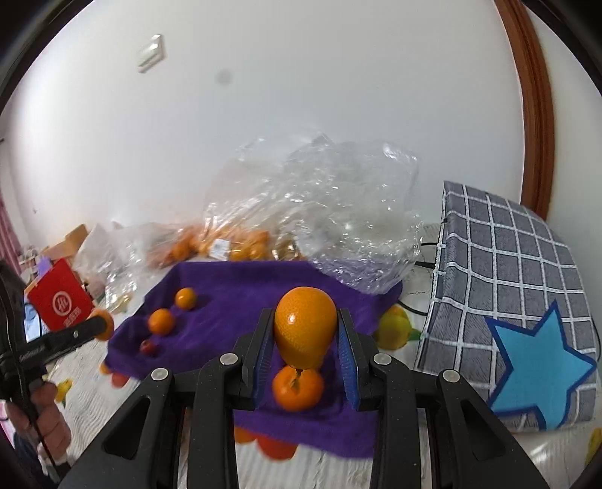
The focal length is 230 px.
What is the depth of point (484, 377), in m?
0.14
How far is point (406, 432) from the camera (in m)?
0.04
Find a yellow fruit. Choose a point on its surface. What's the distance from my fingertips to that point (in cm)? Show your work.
Where the fingertips would meet: pixel (307, 320), depth ≈ 12.9 cm
Yellow fruit: pixel (306, 313), depth ≈ 10.7 cm
Forward = object depth − fingertip depth = 10.7 − 12.9 = -2.2 cm
Right of the fingertips ≈ -0.1 cm
Down from the fingertips ≈ -1.0 cm
Straight-line distance = √(forward² + right² + down²) = √((-2.2)² + (-0.1)² + (-1.0)²) = 2.4 cm
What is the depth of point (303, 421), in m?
0.14
